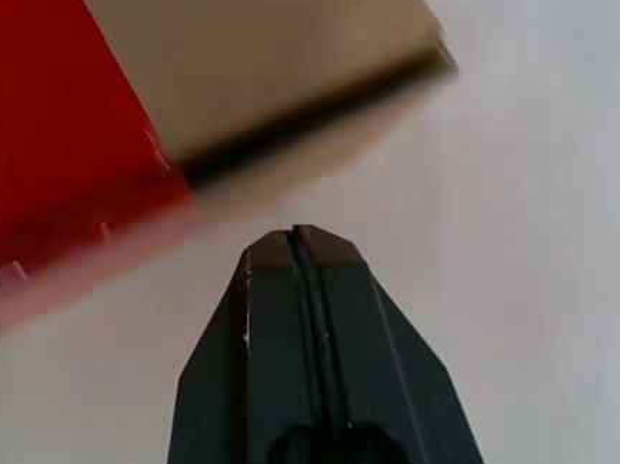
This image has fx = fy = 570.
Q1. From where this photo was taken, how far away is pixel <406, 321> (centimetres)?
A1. 7.2

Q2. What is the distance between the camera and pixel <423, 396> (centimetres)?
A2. 6.3

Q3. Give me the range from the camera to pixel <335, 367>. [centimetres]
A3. 6.3

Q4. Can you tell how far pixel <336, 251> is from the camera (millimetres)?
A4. 80

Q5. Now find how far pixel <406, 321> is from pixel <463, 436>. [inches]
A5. 0.6

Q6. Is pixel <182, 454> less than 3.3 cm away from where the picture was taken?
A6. no

